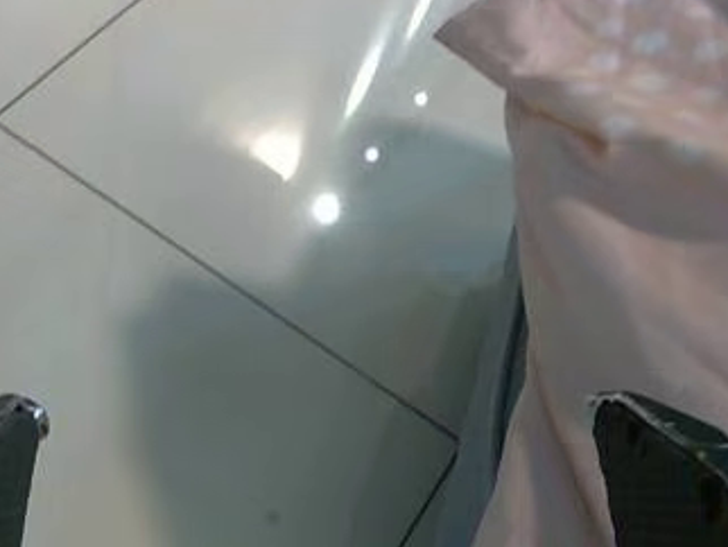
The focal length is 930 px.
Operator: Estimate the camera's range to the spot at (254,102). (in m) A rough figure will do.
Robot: 1.06
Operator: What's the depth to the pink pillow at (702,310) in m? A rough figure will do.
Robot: 0.41
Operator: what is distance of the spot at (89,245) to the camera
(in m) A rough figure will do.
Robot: 0.91
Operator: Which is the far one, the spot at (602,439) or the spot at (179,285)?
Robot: spot at (179,285)
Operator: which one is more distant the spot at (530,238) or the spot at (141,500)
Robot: spot at (141,500)
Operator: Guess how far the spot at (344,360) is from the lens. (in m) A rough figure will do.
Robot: 0.91
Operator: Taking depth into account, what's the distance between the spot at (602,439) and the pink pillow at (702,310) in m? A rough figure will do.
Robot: 0.32
